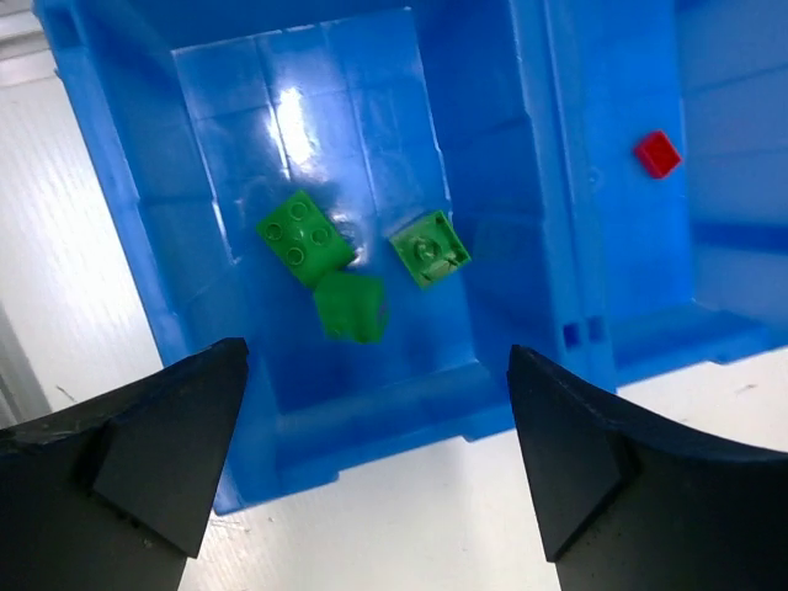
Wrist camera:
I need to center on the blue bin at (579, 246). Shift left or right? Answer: right
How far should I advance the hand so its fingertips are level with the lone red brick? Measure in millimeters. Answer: 168 millimetres
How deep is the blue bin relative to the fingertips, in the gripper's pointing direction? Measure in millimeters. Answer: 46 millimetres
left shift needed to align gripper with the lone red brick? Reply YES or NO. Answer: NO
